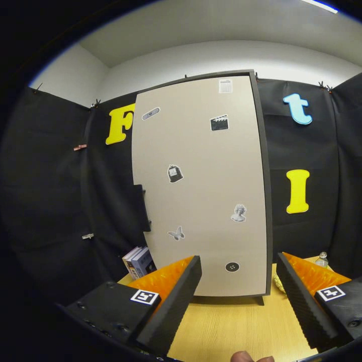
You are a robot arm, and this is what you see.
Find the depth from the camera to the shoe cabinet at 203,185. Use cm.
38.1 centimetres
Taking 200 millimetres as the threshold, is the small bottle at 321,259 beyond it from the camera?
Yes
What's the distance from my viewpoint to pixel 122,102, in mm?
1045 millimetres
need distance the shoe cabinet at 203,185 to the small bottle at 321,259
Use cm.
54.2 centimetres
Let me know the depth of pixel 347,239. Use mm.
569 millimetres
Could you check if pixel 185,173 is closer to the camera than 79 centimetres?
Yes
